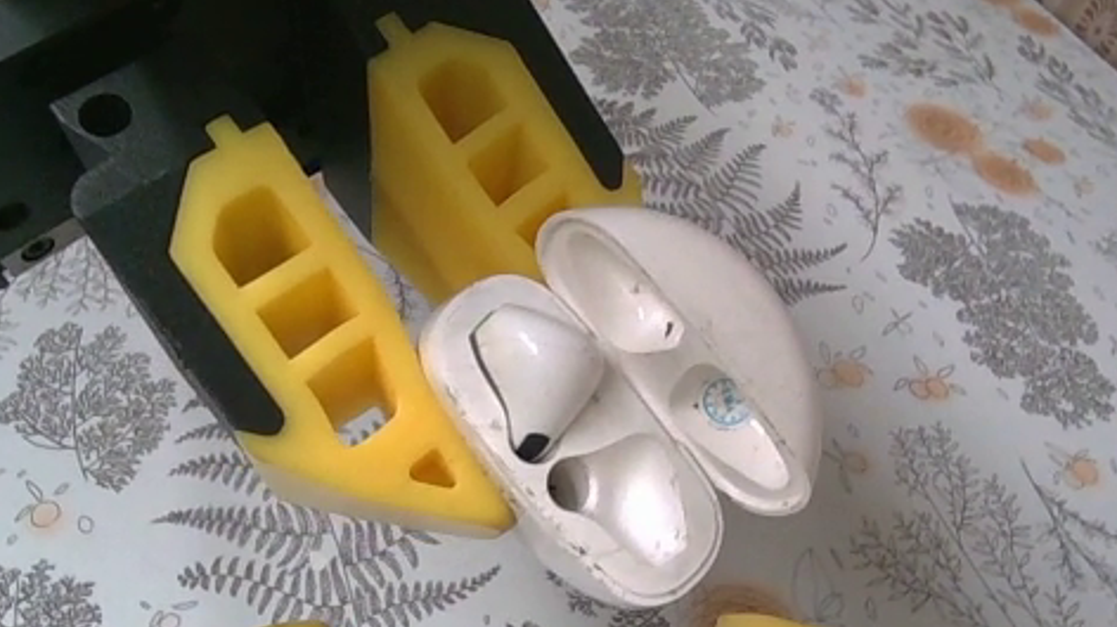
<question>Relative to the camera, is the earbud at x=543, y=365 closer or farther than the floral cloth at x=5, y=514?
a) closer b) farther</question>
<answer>a</answer>
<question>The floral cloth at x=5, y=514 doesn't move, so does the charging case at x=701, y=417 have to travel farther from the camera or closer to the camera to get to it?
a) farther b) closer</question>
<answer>a</answer>
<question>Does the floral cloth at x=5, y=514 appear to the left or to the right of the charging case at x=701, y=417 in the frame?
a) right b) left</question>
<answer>b</answer>
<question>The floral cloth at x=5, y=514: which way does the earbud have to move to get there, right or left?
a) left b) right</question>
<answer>a</answer>
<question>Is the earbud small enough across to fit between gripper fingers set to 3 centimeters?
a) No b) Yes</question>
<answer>b</answer>
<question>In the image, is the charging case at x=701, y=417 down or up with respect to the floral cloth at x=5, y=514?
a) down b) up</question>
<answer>b</answer>
